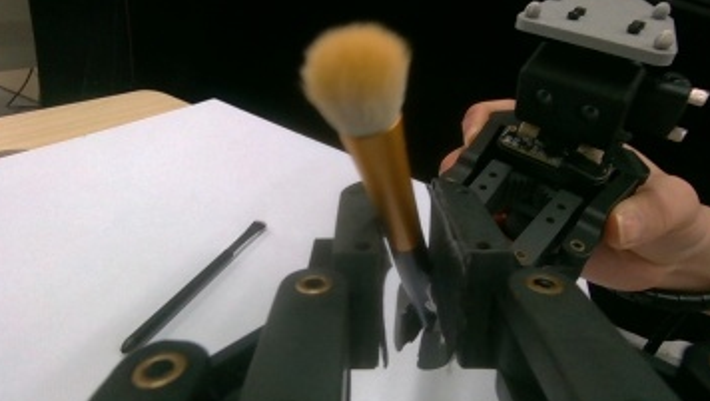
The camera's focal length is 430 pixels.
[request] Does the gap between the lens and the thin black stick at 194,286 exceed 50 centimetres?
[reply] No.
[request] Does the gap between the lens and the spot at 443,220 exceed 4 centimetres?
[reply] Yes.
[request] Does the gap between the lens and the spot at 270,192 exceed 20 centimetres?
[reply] Yes.
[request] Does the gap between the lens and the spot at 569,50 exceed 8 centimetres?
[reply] Yes.
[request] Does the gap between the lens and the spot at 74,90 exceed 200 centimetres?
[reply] No.
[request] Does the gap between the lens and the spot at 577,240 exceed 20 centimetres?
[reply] No.
